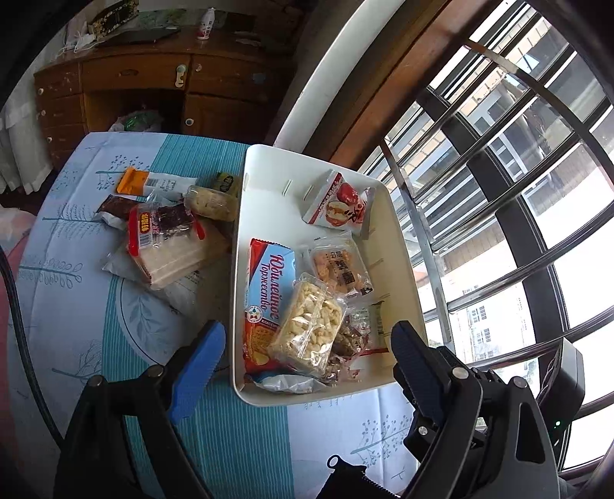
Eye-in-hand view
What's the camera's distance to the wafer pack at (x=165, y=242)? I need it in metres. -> 0.224
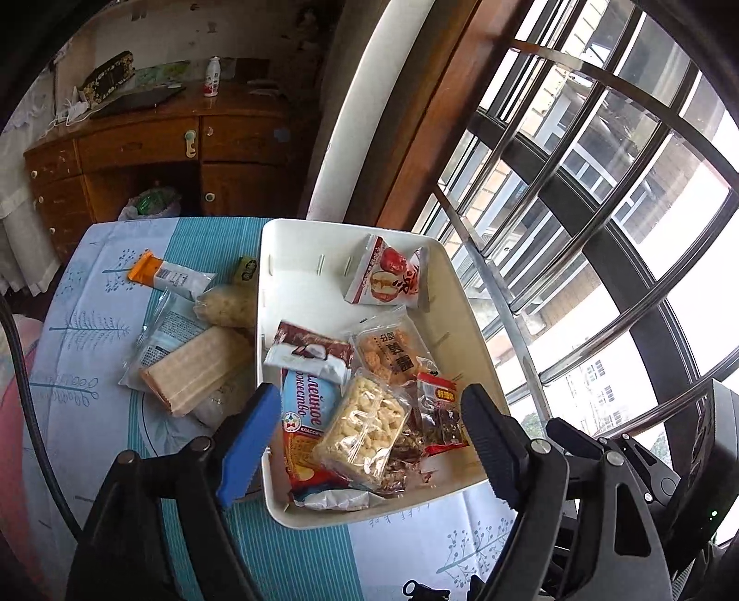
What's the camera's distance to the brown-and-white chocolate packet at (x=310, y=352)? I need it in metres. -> 0.268
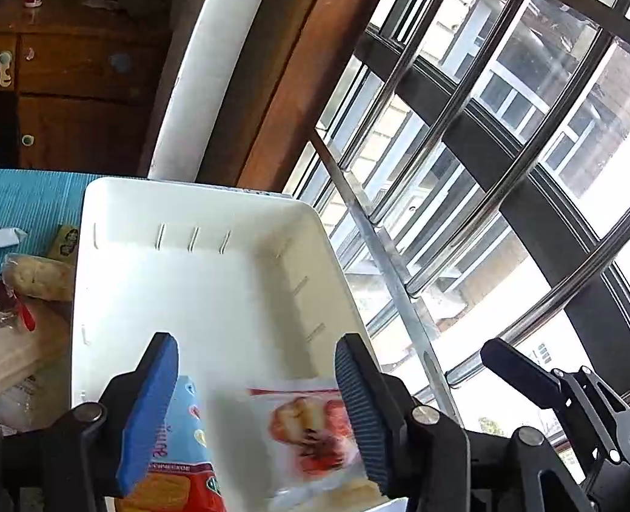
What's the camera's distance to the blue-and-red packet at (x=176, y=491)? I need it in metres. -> 0.186
